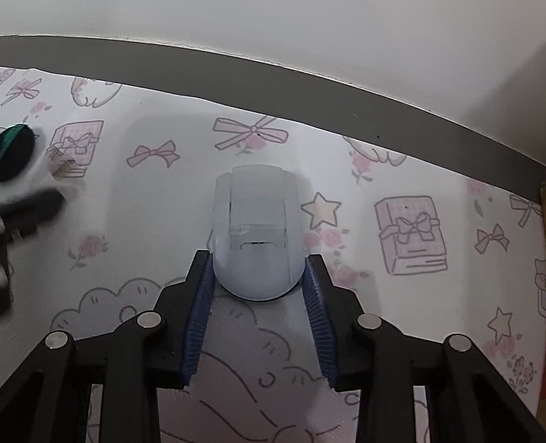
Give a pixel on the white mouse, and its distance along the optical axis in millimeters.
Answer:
[257,237], 125 millimeters

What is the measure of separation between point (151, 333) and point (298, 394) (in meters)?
0.069

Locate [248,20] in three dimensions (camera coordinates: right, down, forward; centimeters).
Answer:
(-1.4, -12.5, 16.6)

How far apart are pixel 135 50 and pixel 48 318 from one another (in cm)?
19.3

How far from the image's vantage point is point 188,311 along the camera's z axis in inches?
3.30

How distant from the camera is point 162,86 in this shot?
17.6 cm

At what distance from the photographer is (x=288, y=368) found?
11.6cm

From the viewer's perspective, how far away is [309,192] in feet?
0.492

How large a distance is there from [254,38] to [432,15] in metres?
0.113

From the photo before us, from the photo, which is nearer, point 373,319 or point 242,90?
point 373,319

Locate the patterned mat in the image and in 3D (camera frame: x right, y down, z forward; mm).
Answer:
[153,167], at (-61, -27, 150)

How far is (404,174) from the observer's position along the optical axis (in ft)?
0.520

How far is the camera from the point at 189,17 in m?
0.172

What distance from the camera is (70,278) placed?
0.122 meters

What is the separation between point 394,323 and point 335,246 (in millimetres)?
45

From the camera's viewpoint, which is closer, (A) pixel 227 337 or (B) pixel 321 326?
(B) pixel 321 326

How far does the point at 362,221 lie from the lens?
14.5 cm

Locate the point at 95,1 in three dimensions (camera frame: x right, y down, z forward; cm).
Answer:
(-13.8, -16.7, 16.8)

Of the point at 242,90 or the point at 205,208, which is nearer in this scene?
the point at 205,208
